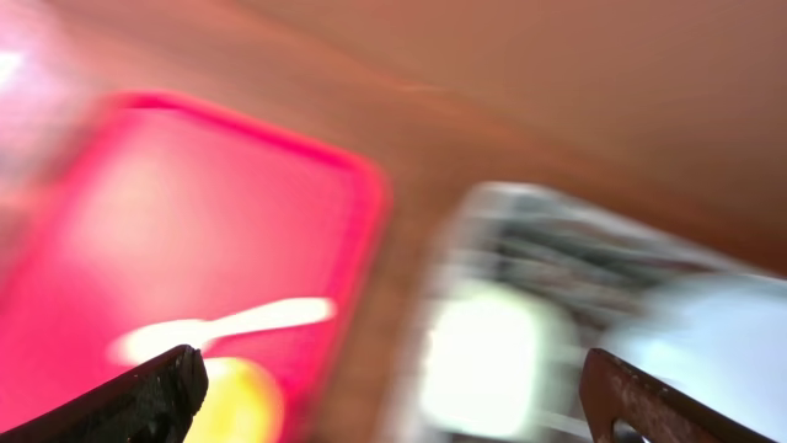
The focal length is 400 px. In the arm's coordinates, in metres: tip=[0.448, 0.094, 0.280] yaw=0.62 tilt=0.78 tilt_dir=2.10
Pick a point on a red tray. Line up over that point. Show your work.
Red tray: pixel (214, 219)
Going straight down, the gripper lands at: (359, 366)
Gap right in the picture: about -0.150 m
Gap up in the picture: about 0.136 m
Picture right, in the arm's axes = (cos(yaw), sin(yaw)) = (cos(0.62), sin(0.62)) = (0.814, 0.581)
Picture up, in the arm's axes = (-sin(yaw), cos(yaw)) = (-0.581, 0.814)
Move = gap right * picture right + gap up * picture up = -0.150 * (0.814, 0.581) + 0.136 * (-0.581, 0.814) = (-0.201, 0.024) m
Target = tip + move = (0.448, 0.094) + (-0.201, 0.024) = (0.247, 0.118) m
Distance to move = sqrt((-0.201)^2 + 0.024^2) = 0.202 m
Lined up already (within 0.02 m)? 0.202 >= 0.02, so no
